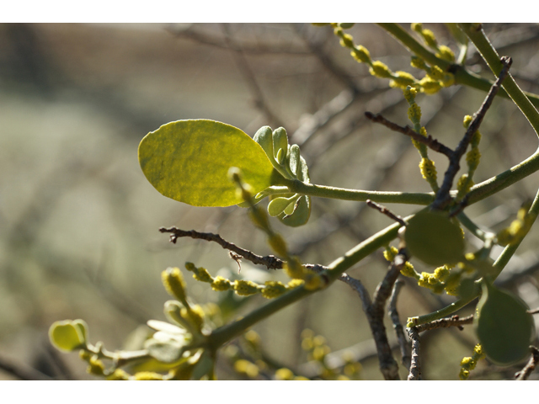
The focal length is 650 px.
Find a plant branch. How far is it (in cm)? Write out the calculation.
Position in the image: (467, 137)
Edge pixels: (434, 208), (508, 58)
Span in the image = sqrt((508 - 434)^2 + (208 - 58)^2) = 167 px
Physical span ≈ 3.7 cm
Distance from the camera = focal length * physical span / span in the image = 650 * 3.7 / 167 = 14.4 cm
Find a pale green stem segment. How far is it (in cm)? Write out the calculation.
Position in the image: (300, 290)
Edge pixels: (209, 344), (408, 218)
Span in the image = sqrt((408 - 209)^2 + (344 - 218)^2) = 236 px
Physical span ≈ 5.1 cm
Distance from the camera = focal length * physical span / span in the image = 650 * 5.1 / 236 = 14.0 cm
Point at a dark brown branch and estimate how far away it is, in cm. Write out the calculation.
Position in the image: (235, 248)
Edge pixels: (161, 228), (324, 270)
Span in the image = sqrt((324 - 161)^2 + (270 - 228)^2) = 168 px
Physical span ≈ 4.8 cm
Distance from the camera = focal length * physical span / span in the image = 650 * 4.8 / 168 = 18.6 cm
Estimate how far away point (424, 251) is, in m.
0.132
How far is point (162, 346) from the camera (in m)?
0.139
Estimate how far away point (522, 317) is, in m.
0.136
